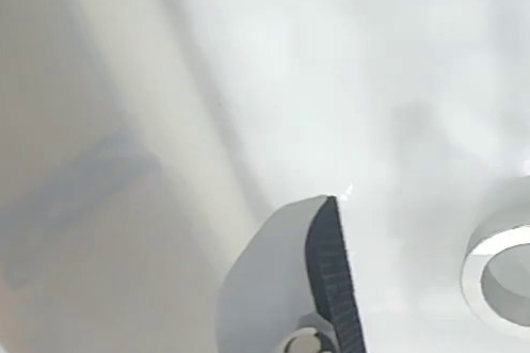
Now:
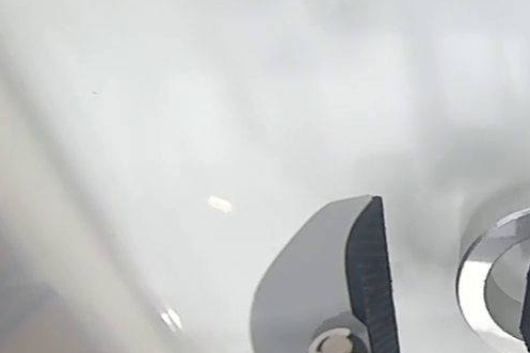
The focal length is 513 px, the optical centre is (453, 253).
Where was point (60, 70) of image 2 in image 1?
out of view
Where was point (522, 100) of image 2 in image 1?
out of view
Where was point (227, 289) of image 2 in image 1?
[312, 167]
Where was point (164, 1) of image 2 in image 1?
out of view
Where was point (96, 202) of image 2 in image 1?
[205, 75]
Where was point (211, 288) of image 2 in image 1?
[297, 165]
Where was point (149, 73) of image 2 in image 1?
out of view
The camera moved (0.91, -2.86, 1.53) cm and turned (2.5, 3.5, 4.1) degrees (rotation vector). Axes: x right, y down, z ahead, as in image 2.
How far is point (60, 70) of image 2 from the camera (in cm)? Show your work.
Match in image 1: out of view, so can't triangulate
Estimated depth ≈ 11.8 cm
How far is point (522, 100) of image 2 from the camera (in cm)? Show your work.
Match in image 1: out of view, so can't triangulate
Estimated depth ≈ 11.5 cm
